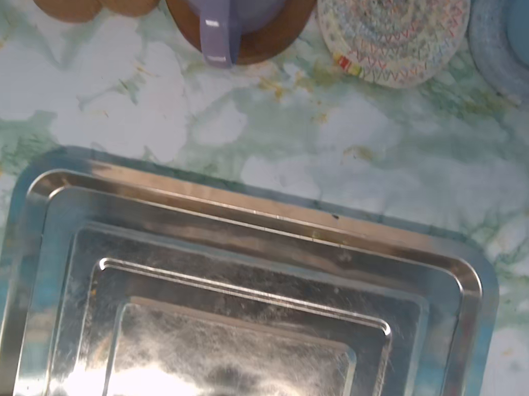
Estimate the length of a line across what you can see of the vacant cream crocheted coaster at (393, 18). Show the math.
Physical size ≈ 10.8 cm
Edge pixels: (316, 17), (468, 17)
Size in the image = 468 - 316 = 152 px
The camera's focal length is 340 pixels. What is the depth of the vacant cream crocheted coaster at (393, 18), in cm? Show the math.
Depth = focal length × physical size / size in the image = 340 × 10.8 / 152 = 24.2 cm
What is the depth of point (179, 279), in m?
0.252
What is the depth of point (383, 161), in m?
0.251
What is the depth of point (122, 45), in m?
0.253
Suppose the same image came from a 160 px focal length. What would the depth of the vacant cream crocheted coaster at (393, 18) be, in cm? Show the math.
Depth = focal length × physical size / size in the image = 160 × 10.8 / 152 = 11.4 cm
